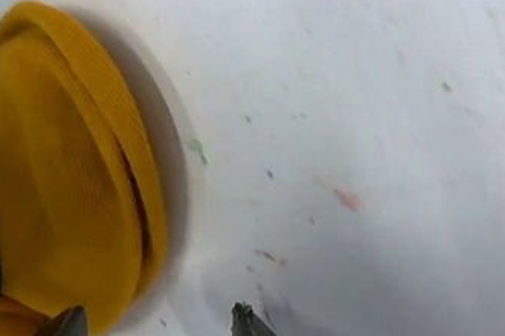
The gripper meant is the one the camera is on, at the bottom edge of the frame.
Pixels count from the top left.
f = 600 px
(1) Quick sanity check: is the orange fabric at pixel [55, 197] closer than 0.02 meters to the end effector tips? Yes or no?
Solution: No
